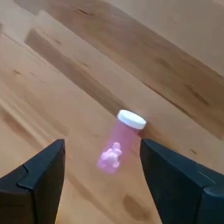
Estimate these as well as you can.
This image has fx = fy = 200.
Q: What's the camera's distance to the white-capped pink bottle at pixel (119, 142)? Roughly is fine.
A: approximately 22 centimetres
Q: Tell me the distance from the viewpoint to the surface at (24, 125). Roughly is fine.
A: approximately 25 centimetres
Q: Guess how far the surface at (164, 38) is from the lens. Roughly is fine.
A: approximately 20 centimetres
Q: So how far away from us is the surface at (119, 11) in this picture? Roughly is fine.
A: approximately 20 centimetres
